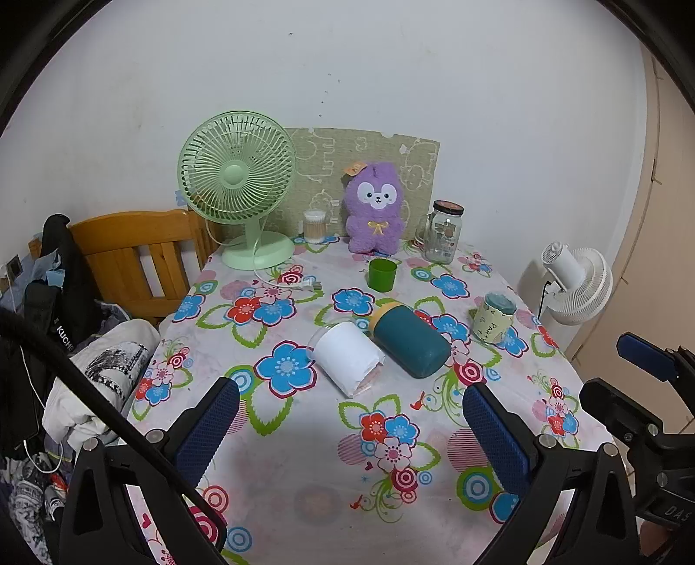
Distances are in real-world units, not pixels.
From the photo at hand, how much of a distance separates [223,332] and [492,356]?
430mm

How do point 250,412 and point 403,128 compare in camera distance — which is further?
point 403,128

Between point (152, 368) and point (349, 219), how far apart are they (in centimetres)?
51.3

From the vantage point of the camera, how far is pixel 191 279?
713mm

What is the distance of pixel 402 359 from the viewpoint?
0.347 metres

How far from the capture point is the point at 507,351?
1.281 feet

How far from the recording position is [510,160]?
0.596m

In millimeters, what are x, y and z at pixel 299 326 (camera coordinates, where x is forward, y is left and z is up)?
(413, 80, -37)

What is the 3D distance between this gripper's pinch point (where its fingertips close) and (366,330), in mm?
287

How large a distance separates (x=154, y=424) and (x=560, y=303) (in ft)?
3.430

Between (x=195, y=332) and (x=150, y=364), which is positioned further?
(x=195, y=332)

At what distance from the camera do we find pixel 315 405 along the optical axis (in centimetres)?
30.4

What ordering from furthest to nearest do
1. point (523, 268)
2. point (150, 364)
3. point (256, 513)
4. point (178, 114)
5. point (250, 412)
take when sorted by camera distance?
1. point (523, 268)
2. point (178, 114)
3. point (150, 364)
4. point (250, 412)
5. point (256, 513)

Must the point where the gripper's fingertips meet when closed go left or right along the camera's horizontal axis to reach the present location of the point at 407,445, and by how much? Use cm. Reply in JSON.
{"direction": "right", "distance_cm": 6.5}

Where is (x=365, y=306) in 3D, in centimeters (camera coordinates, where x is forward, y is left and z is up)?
(46.5, -2.6, -0.6)

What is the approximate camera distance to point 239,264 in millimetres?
540

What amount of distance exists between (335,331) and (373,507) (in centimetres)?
20.2

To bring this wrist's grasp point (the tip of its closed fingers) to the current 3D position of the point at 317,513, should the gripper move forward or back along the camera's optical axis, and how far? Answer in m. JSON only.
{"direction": "forward", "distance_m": 0.068}

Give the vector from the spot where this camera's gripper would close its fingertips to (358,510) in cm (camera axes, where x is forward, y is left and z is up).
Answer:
(7.3, -0.8, -16.8)

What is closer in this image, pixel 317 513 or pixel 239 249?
pixel 317 513

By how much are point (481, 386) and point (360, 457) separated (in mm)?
206

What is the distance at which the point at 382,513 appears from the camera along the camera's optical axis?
20.1 centimetres

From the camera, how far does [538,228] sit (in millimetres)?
735

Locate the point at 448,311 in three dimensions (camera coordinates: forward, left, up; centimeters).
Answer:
(46.8, -18.0, -1.6)

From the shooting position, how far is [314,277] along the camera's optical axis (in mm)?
531

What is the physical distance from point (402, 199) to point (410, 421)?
50.6 cm

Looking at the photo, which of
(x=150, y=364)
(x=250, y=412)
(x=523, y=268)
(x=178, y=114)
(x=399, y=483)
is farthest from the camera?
(x=523, y=268)
